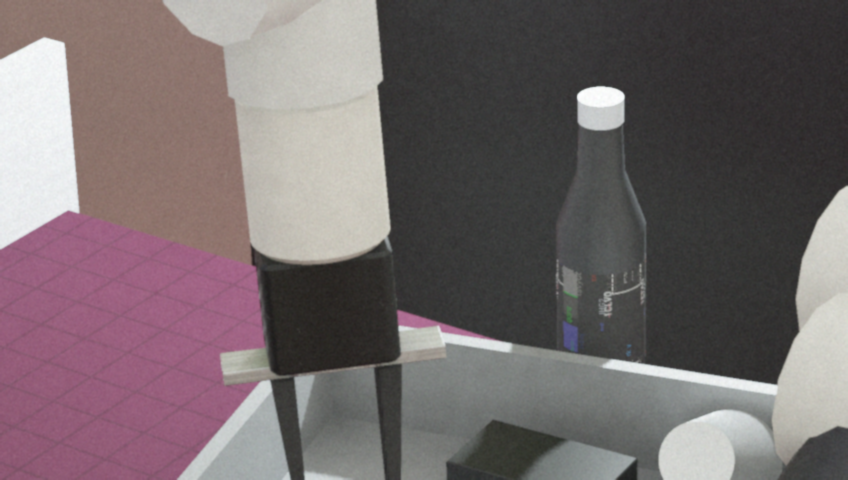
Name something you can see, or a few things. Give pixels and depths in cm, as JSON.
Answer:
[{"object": "bottle", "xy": [601, 242], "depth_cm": 202.1}]

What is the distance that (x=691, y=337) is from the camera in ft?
7.919

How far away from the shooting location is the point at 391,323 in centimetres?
123.8

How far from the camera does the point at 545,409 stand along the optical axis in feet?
6.669

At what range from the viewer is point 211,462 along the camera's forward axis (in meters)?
1.908

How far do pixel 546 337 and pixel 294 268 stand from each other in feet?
4.229

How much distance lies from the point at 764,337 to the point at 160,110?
7.001ft

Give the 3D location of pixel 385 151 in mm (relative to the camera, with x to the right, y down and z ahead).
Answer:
(-32, -73, 2524)

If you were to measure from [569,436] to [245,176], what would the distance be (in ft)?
2.764

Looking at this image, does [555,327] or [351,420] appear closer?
[351,420]

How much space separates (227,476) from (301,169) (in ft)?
2.487

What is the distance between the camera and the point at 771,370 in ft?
7.809

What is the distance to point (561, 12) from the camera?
2361 mm

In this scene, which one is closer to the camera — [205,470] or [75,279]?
[205,470]

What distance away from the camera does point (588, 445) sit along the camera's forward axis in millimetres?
1972

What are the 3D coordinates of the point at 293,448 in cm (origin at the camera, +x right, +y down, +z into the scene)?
(-5.4, 8.6, 126.5)

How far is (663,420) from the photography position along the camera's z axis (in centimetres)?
200.3

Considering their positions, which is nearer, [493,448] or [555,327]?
[493,448]
